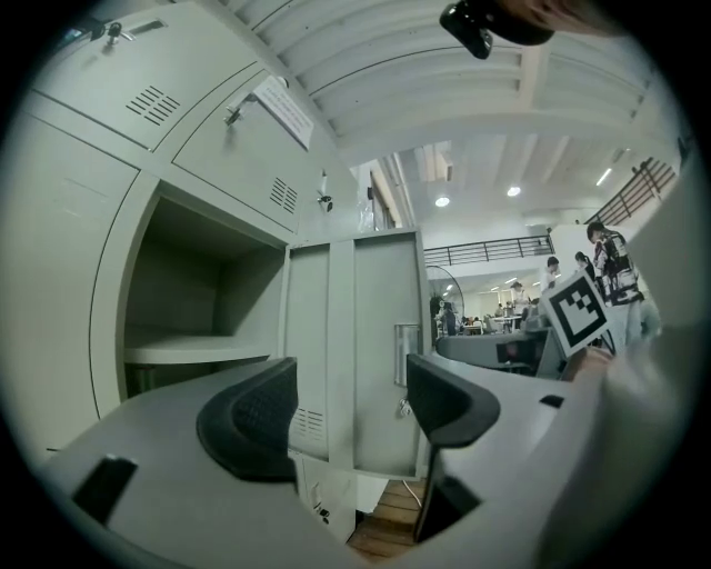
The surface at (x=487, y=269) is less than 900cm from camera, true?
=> yep
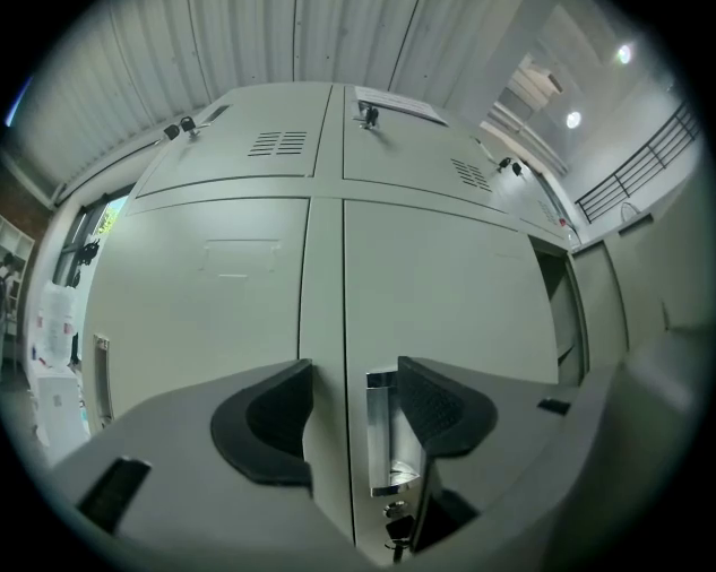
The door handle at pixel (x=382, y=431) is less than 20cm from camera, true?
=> yep
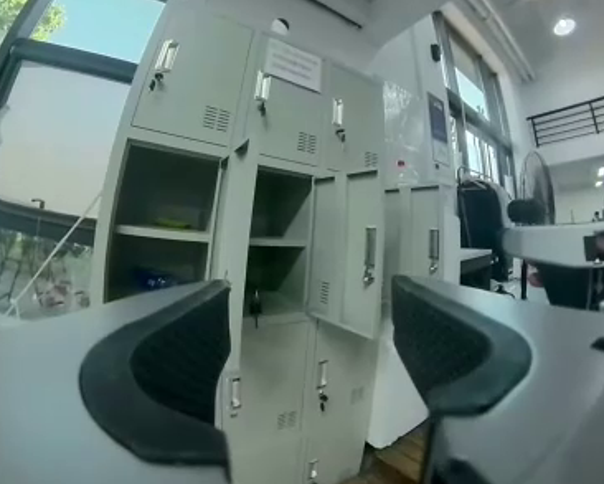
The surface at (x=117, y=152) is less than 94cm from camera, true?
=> yep
